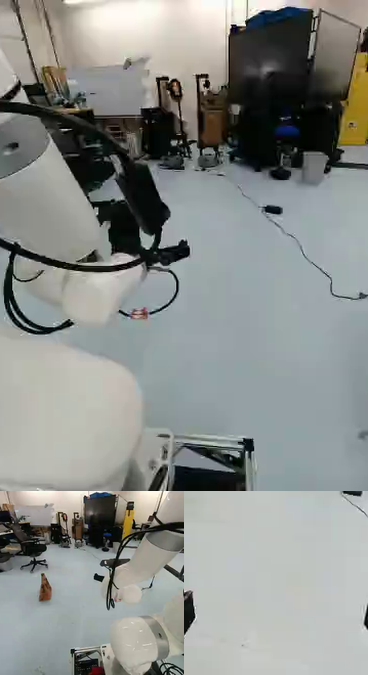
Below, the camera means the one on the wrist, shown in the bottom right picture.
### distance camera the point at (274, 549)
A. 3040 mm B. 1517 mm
B

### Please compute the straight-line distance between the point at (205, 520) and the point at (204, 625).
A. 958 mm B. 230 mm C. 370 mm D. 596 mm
A

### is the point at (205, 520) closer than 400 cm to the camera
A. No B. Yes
B

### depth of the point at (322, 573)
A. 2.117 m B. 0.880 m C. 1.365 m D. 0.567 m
C

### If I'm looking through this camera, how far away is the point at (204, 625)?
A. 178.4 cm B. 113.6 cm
B

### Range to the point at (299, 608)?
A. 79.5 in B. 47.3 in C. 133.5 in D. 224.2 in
B

